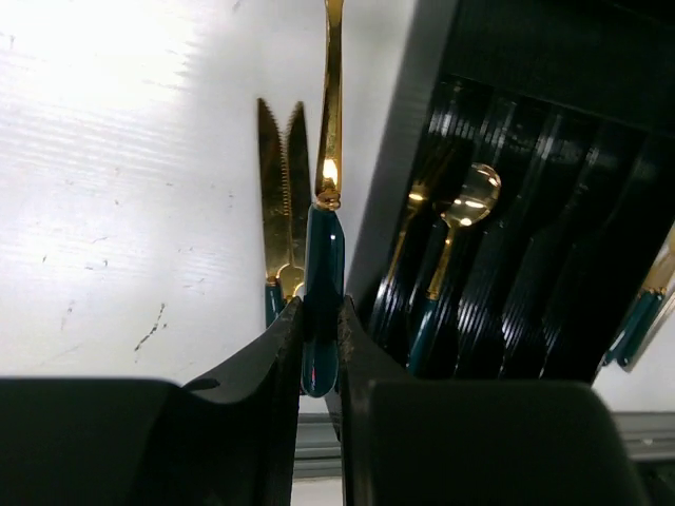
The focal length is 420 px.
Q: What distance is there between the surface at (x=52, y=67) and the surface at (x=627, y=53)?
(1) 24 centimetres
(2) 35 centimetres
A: 2
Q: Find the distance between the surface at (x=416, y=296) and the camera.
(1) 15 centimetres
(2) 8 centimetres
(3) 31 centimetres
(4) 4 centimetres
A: 3
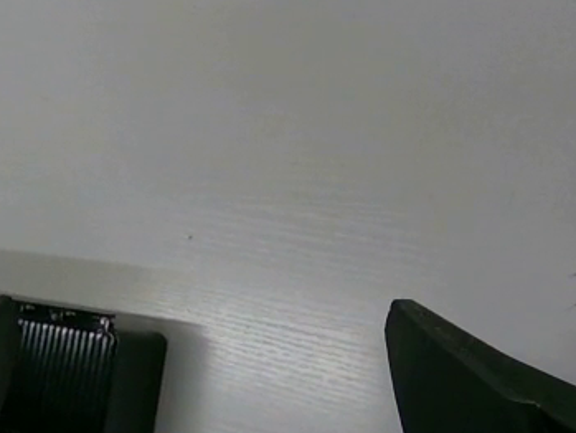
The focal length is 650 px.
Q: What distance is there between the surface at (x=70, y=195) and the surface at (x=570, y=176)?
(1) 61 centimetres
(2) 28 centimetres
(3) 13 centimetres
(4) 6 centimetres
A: 2
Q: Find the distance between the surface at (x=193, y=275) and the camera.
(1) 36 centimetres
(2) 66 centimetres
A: 1
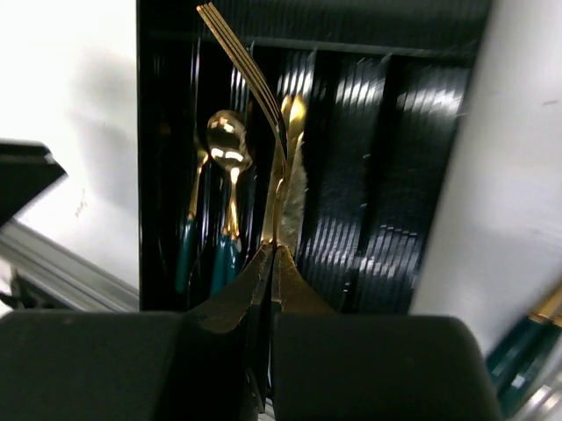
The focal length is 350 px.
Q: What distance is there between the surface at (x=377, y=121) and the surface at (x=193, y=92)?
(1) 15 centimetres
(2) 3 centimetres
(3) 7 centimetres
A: 1
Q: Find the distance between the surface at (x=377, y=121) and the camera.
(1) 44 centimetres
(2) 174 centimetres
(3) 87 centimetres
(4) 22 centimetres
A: 4
